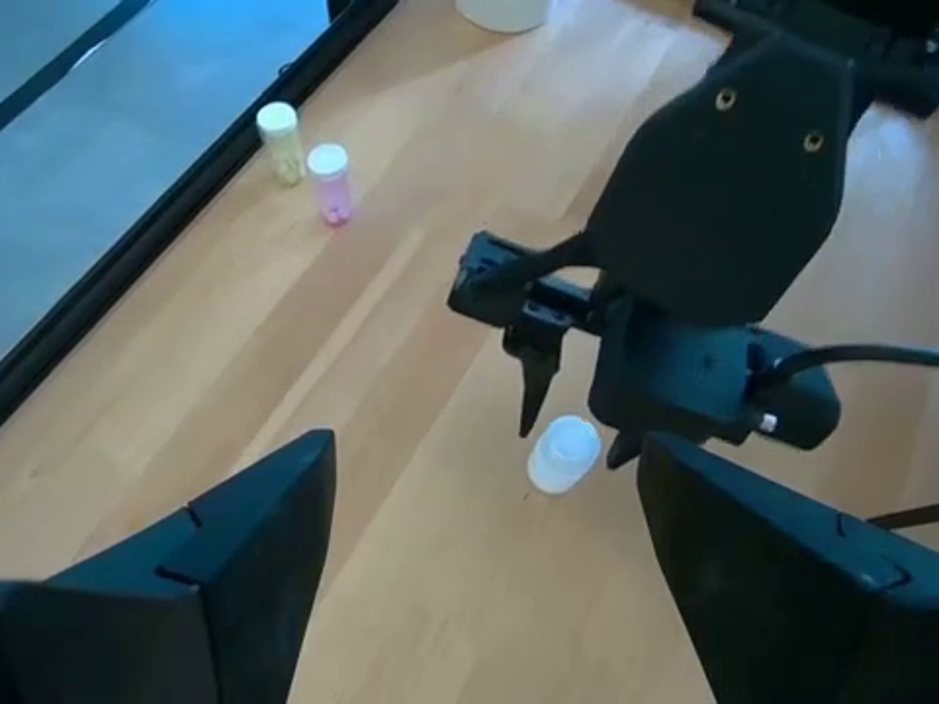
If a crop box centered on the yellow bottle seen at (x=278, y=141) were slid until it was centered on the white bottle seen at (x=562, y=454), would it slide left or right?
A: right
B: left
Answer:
A
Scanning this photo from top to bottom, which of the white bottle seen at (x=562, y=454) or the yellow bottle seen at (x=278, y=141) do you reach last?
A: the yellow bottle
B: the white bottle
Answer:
B
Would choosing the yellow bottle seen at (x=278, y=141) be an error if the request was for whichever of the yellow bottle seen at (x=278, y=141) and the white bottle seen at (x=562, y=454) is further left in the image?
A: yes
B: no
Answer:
B
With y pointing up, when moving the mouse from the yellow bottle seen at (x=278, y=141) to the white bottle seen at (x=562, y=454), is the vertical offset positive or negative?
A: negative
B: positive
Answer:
A
